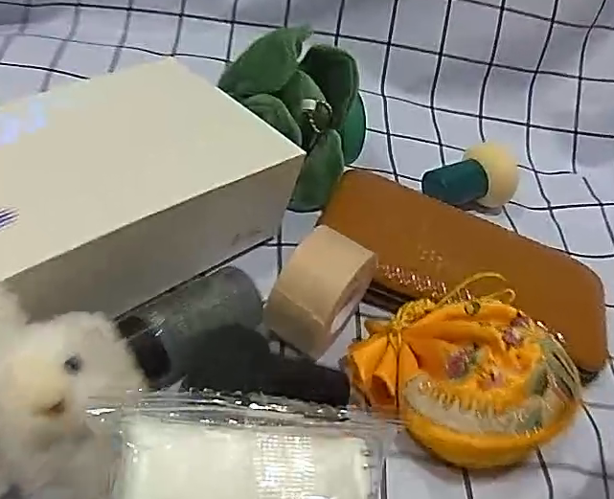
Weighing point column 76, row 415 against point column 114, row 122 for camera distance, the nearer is point column 76, row 415.
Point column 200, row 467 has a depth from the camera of 5 in.
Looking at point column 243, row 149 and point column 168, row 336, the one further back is point column 243, row 149.
